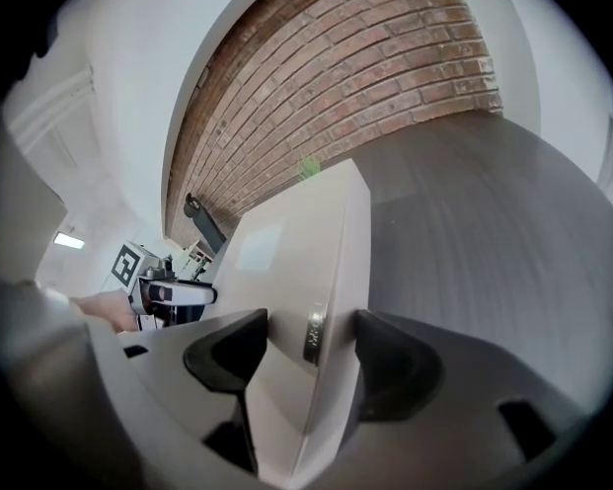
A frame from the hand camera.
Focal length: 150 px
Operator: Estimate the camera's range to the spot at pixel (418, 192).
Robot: It's 20.4 centimetres away.
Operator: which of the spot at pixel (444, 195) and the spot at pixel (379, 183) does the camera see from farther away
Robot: The farther one is the spot at pixel (379, 183).
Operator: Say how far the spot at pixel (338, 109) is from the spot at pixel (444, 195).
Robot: approx 48.1 centimetres
